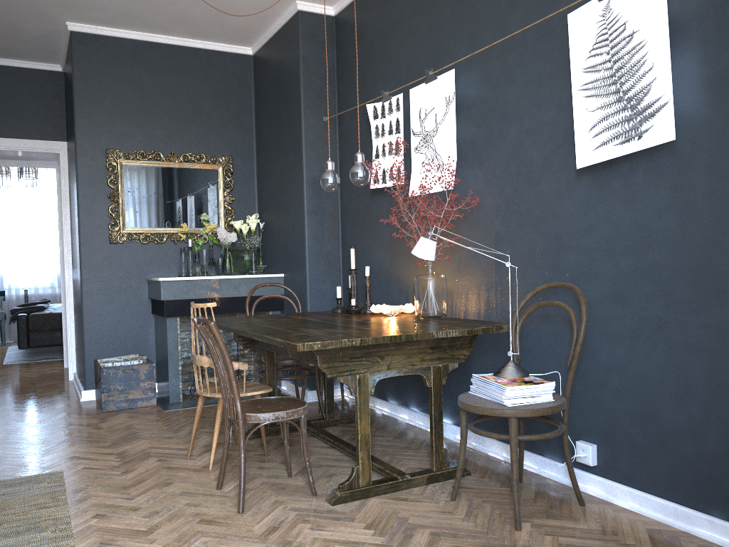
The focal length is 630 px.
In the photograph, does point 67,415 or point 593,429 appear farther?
point 67,415

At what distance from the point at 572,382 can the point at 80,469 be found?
250 centimetres

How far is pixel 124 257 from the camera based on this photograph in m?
5.21

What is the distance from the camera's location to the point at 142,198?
526 centimetres

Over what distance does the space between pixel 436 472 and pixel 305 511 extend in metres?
0.66

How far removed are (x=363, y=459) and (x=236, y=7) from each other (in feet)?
11.9

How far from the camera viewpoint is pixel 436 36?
3692mm

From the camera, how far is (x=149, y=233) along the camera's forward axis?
527 cm

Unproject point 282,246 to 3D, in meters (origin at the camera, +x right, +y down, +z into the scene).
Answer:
(-0.68, -0.30, 5.23)

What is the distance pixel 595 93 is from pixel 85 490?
2871 millimetres

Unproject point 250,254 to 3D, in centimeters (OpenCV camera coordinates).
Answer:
(-95, -24, 530)

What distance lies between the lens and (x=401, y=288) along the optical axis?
4.15 meters

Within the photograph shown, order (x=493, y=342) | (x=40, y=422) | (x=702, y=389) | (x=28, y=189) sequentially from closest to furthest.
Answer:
(x=702, y=389)
(x=493, y=342)
(x=40, y=422)
(x=28, y=189)

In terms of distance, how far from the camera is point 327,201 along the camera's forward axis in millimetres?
4860

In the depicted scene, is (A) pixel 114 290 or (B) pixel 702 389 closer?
(B) pixel 702 389

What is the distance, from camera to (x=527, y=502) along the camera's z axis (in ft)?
8.73

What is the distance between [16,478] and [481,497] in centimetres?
228

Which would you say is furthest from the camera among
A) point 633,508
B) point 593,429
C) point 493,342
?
point 493,342

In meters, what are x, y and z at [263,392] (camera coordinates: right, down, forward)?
(-0.53, 0.57, 3.35)

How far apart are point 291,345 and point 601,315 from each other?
52.0 inches

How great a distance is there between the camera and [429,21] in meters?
3.74

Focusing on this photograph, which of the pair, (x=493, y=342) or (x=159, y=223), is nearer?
(x=493, y=342)

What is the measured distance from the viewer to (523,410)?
2411 millimetres
